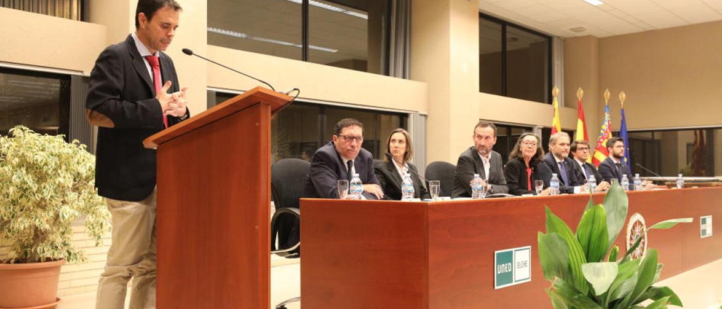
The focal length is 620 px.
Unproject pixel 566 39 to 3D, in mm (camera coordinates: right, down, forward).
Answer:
(3583, -2013, 10670)

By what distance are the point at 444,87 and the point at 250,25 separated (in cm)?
253

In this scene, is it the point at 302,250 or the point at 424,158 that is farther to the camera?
the point at 424,158

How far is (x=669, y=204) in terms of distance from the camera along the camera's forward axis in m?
4.70

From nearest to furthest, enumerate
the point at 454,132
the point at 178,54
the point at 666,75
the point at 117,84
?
the point at 117,84
the point at 178,54
the point at 454,132
the point at 666,75

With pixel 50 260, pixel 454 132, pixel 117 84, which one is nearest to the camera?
pixel 117 84

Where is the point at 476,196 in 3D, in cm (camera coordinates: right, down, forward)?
(58, 21, 306)

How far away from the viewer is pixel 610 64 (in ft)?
34.4

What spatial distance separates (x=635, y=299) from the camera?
3.51 feet

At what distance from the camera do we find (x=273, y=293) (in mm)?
4173

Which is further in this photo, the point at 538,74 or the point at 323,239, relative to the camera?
the point at 538,74

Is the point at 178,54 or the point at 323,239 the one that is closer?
the point at 323,239

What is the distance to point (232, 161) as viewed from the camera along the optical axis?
1.66 metres

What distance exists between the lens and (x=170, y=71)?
222 centimetres

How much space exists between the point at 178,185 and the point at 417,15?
658 cm

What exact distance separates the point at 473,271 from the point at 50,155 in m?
2.48

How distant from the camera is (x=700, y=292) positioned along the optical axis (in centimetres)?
412

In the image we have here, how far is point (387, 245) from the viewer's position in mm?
2526

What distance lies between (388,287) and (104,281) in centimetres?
108

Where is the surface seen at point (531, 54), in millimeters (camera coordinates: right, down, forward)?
(2880, -1681, 10348)

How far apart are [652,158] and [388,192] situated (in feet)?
24.6

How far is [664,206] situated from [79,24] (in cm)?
460

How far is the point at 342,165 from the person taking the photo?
11.1ft
